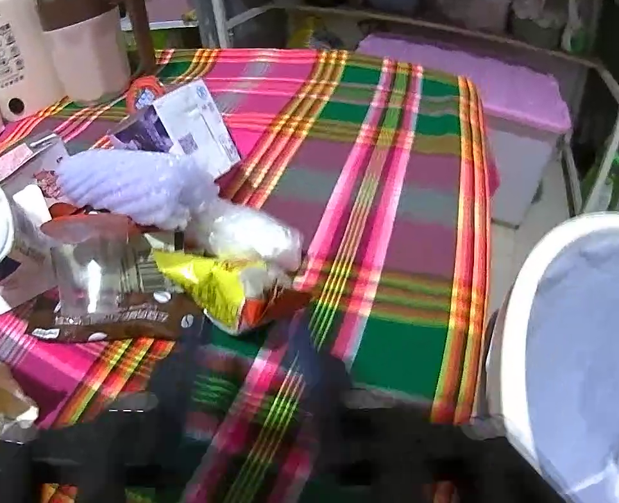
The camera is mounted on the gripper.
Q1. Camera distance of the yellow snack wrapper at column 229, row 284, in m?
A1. 0.146 meters

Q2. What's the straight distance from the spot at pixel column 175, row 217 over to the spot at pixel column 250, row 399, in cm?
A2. 8.1 centimeters

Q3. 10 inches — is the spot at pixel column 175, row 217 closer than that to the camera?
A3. Yep

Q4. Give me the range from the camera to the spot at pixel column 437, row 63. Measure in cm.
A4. 83.1 centimeters

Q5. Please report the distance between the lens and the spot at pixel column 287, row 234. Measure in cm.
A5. 18.0 centimeters

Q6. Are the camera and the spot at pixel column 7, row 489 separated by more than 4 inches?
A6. Nope

